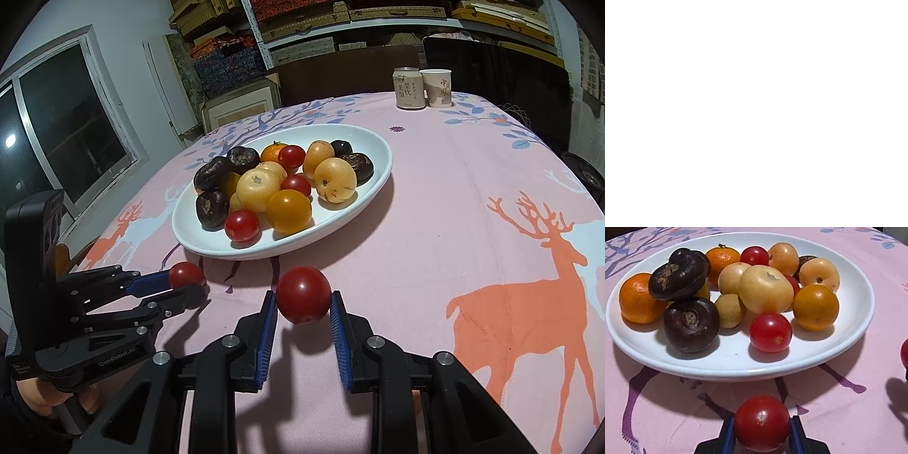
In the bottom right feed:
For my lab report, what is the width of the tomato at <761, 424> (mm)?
28 mm
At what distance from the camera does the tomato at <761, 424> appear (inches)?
4.2 in
